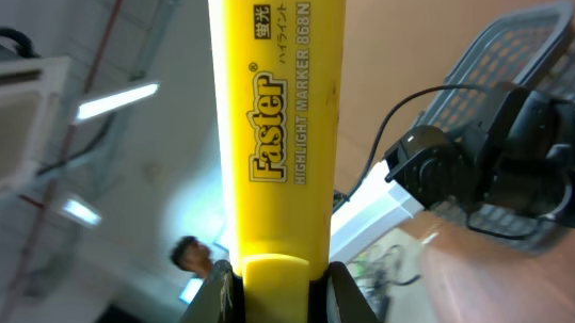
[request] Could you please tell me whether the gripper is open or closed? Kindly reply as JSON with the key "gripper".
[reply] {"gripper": "closed"}
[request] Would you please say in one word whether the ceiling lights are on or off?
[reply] On
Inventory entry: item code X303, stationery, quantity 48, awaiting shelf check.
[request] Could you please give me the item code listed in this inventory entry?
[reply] X303
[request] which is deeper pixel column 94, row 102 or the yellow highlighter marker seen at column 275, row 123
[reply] pixel column 94, row 102
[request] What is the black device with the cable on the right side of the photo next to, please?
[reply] A grey mesh basket
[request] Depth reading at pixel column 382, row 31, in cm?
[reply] 98.8
